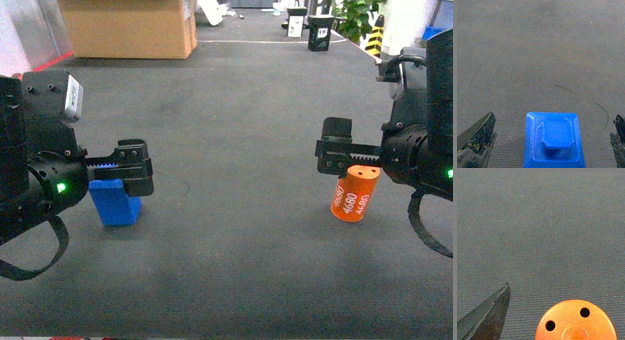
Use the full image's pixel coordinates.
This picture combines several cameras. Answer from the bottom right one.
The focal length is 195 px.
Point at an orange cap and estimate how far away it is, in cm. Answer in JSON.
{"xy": [575, 333], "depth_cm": 10.8}
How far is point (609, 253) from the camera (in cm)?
22.9
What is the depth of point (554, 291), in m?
0.21
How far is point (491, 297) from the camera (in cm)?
8.7
